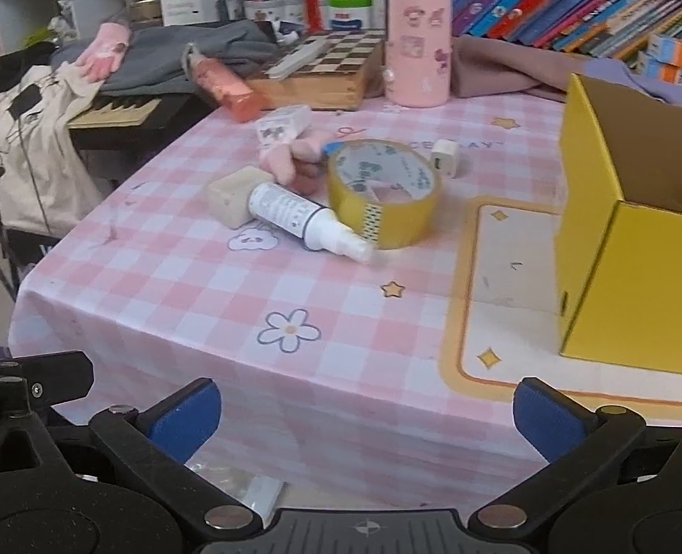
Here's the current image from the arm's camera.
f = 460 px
farther from camera: pixel (438, 130) or the white spray bottle seen at (305, 221)?
a) pixel (438, 130)
b) the white spray bottle seen at (305, 221)
=> a) pixel (438, 130)
How long would a straight line from the beige block seen at (233, 196) to the white spray bottle seen at (305, 221) be?
a) 0.038 m
b) 0.139 m
c) 0.073 m
d) 0.020 m
=> c) 0.073 m
Which of these two is further from the camera: the bench seen at (380, 354), the pink plush toy seen at (286, 156)?
a) the pink plush toy
b) the bench
=> a) the pink plush toy
What distance separates the beige block seen at (233, 196) from the camera?
a) 0.205 m
b) 0.360 m
=> b) 0.360 m
